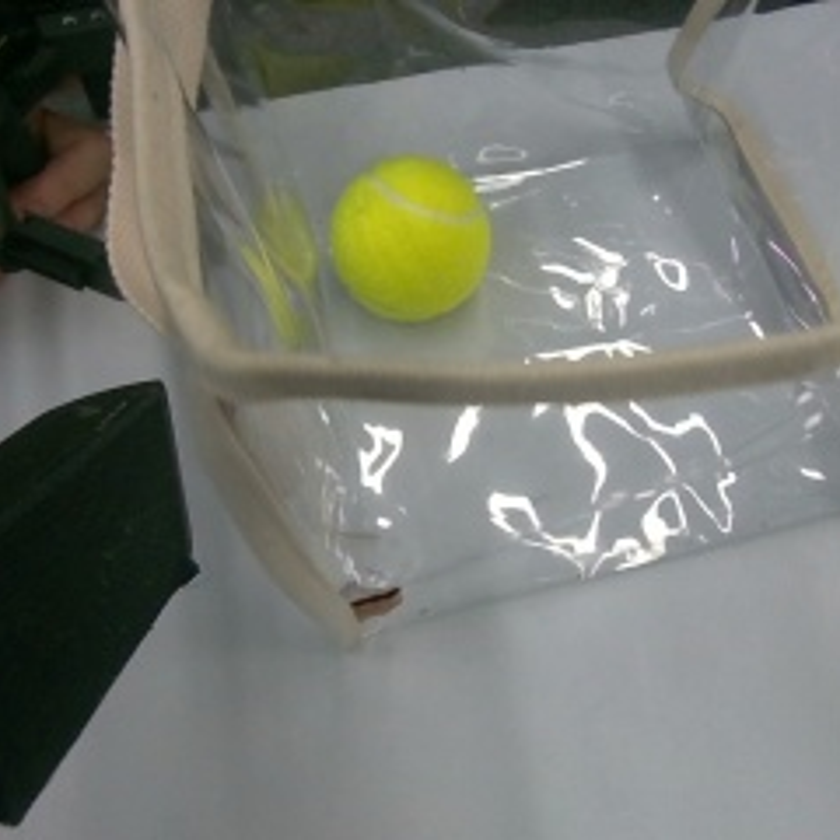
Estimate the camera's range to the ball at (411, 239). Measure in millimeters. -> 306 millimeters
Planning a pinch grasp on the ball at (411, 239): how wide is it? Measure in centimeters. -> 6.7 centimeters
